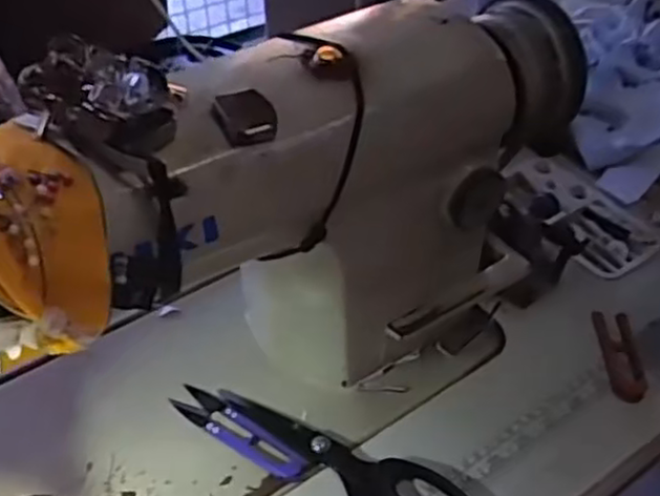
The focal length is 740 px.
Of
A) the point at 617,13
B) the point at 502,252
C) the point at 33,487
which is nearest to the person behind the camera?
the point at 33,487

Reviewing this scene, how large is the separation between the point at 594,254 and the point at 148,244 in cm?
39.1

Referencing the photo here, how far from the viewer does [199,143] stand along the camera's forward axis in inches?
13.06

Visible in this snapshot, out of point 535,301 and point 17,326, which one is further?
point 535,301

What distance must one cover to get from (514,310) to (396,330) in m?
0.14

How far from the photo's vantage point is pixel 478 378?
0.50 metres

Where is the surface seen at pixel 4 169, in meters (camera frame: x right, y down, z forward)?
(-0.128, -0.030, 0.298)

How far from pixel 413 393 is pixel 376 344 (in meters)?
0.04

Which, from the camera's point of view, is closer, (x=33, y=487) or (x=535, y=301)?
(x=33, y=487)

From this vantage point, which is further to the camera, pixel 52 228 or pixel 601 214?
pixel 601 214

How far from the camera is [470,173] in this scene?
42.4cm

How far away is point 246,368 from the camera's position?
50.0 centimetres

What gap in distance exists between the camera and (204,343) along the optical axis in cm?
51.5

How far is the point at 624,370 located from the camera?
1.641 ft

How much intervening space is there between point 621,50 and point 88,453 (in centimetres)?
55.8

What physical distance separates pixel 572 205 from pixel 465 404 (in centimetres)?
23.5

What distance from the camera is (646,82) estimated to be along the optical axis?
0.67 m

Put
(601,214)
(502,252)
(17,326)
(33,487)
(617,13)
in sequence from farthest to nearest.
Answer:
(617,13)
(601,214)
(502,252)
(33,487)
(17,326)

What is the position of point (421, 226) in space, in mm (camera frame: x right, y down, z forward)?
(54, -12, 438)

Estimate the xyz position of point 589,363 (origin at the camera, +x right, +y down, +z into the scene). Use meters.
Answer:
(0.184, 0.082, 0.512)

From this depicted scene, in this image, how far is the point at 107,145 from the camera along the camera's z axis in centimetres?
31.0

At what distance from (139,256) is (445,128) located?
18.8 cm

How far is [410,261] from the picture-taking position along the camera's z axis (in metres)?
0.45
